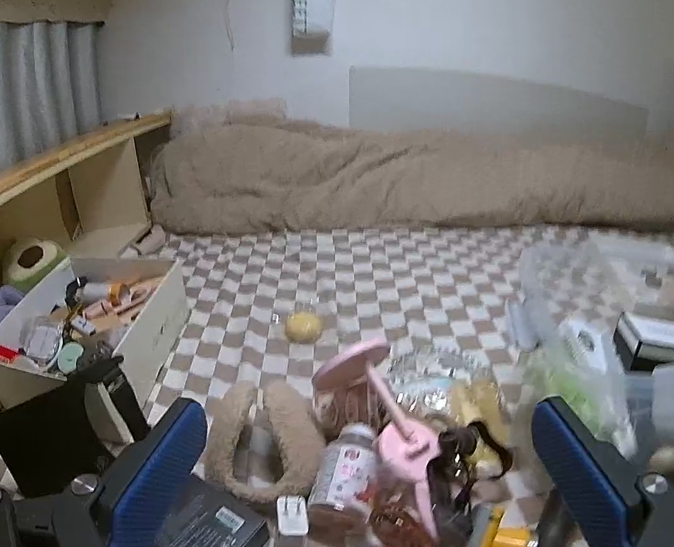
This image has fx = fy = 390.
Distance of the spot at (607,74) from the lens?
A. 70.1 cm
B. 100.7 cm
B. 100.7 cm
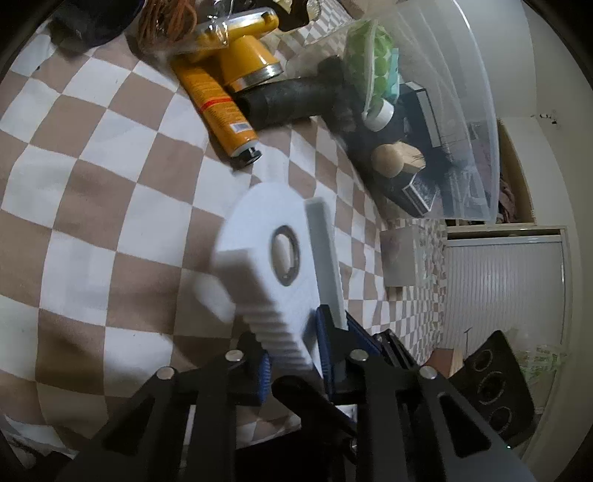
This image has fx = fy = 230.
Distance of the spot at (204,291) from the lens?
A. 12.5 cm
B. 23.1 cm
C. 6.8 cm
A. 12.5 cm
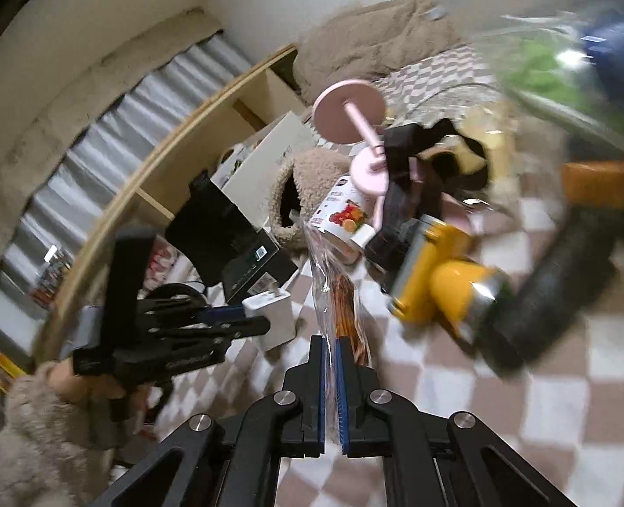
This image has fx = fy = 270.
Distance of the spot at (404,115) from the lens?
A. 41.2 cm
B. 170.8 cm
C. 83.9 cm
A. 41.2 cm
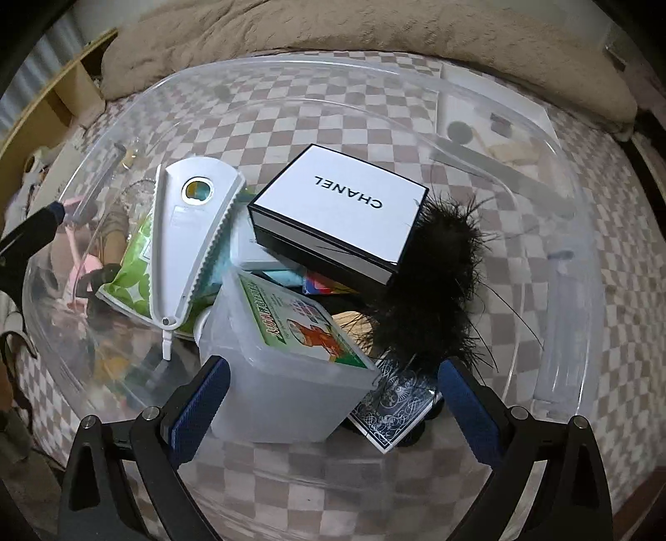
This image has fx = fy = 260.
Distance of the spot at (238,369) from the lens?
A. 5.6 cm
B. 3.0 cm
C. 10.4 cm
C. 10.4 cm
